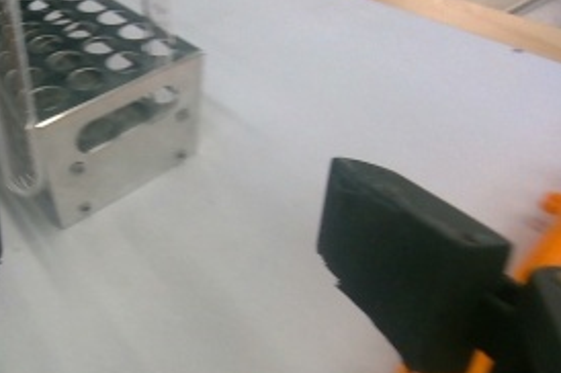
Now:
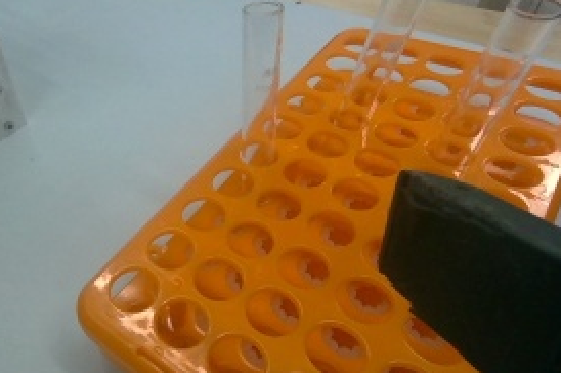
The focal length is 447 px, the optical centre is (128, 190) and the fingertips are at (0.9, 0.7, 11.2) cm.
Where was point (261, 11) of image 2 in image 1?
out of view
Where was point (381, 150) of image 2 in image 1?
out of view
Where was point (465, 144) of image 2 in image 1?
out of view
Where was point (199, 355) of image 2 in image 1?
out of view
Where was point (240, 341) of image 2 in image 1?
out of view
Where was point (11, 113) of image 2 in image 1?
[187, 141]
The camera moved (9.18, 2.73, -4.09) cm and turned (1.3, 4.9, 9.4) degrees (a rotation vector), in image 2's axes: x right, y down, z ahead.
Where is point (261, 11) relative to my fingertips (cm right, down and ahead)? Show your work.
In image 1: out of view, so can't triangulate
Estimated depth ≈ 16.5 cm
Right of the camera = (x − centre x) × depth / focal length = (261 − 128) × 16.5 / 447 = 4.9 cm
Down from the camera = (y − centre y) × depth / focal length = (11 − 190) × 16.5 / 447 = -6.6 cm
Offset = (right, down, depth) − fingertips = (4.9, -6.6, 16.5) − (0.9, 0.7, 11.2) = (4.0, -7.3, 5.3) cm
Would the fingertips close on that exact spot? no
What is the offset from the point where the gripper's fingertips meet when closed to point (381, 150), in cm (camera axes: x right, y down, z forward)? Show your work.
In image 1: out of view, so can't triangulate
Estimated depth ≈ 19.9 cm
Right of the camera = (x − centre x) × depth / focal length = (381 − 128) × 19.9 / 447 = 11.3 cm
Down from the camera = (y − centre y) × depth / focal length = (150 − 190) × 19.9 / 447 = -1.8 cm
Offset = (right, down, depth) − fingertips = (11.3, -1.8, 19.9) − (0.9, 0.7, 11.2) = (10.4, -2.5, 8.7) cm
Would the fingertips close on that exact spot? no
